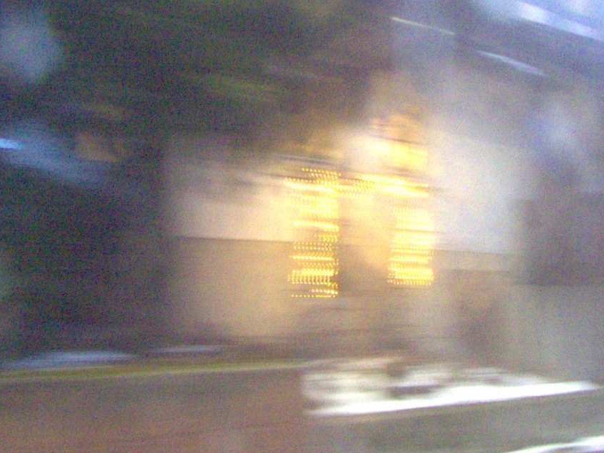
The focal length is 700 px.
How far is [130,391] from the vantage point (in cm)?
421

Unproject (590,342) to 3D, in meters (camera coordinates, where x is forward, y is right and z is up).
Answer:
(10.72, 4.48, -1.73)

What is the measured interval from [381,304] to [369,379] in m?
2.63

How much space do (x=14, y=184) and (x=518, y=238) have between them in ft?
23.2

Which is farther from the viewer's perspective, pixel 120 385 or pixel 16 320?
pixel 16 320

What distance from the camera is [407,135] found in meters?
9.21

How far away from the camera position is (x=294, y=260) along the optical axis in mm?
7638

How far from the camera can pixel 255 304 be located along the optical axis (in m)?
7.36

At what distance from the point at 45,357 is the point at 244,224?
10.9 ft

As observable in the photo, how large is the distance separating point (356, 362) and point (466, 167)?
13.9 ft

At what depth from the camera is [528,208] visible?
381 inches

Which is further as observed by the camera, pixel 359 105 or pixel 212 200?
pixel 212 200

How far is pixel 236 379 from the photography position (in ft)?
15.2

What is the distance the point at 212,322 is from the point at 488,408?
2794 mm

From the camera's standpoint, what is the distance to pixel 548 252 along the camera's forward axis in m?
9.69

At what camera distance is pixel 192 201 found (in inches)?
275

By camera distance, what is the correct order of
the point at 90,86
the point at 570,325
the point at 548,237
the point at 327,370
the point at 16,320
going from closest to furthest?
the point at 90,86 → the point at 16,320 → the point at 327,370 → the point at 548,237 → the point at 570,325

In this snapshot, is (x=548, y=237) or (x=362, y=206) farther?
(x=548, y=237)

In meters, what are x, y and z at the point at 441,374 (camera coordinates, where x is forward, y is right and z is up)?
(6.21, 1.26, -1.28)

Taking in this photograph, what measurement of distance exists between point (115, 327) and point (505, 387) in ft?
11.4

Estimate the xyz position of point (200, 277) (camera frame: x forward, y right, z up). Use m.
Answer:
(6.99, -1.01, -0.49)

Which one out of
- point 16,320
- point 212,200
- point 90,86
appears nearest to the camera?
point 90,86

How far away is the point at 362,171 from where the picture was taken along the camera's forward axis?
27.2 feet
